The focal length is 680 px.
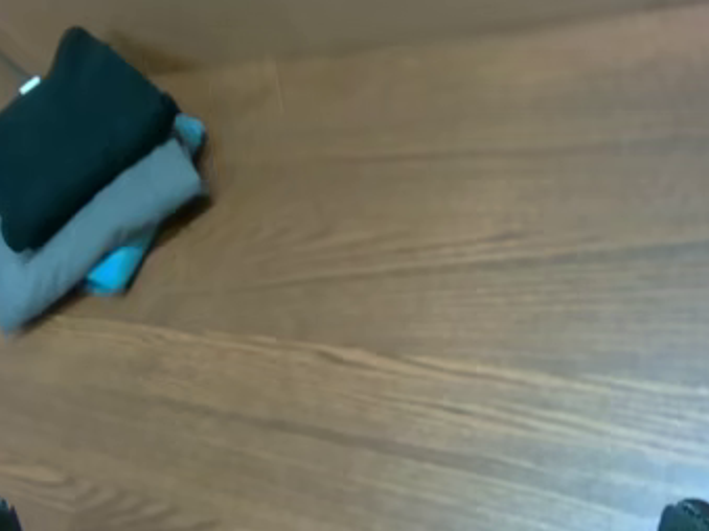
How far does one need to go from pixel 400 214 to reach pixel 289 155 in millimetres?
173

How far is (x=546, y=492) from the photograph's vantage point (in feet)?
1.51

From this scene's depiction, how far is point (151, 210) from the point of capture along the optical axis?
0.71m

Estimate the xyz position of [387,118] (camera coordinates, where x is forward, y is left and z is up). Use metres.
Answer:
(0.715, -0.034, 0.154)

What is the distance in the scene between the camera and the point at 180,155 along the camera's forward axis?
72.8cm

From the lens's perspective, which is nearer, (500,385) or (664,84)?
(500,385)

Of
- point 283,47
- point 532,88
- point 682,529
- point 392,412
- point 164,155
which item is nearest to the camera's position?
point 682,529

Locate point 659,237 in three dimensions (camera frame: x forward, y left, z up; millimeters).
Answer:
(523, -233, 21)

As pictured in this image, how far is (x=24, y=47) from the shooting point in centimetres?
97.0

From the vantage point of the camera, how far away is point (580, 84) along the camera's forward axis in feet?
2.08

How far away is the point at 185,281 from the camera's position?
71.1 cm

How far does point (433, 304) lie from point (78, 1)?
620 millimetres

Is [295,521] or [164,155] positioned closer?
[295,521]

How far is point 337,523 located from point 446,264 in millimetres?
232

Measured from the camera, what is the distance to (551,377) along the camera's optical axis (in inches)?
19.68

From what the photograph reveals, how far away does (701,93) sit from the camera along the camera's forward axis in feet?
1.89

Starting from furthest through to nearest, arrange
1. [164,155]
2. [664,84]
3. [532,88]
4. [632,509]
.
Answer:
1. [164,155]
2. [532,88]
3. [664,84]
4. [632,509]

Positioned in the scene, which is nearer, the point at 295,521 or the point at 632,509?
the point at 632,509

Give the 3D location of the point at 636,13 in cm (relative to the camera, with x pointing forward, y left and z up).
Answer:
(65.0, -26.6, 23.7)

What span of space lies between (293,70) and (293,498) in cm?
51.4

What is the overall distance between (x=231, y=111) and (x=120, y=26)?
7.69 inches

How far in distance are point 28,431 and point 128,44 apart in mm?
514

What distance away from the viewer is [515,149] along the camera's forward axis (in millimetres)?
625
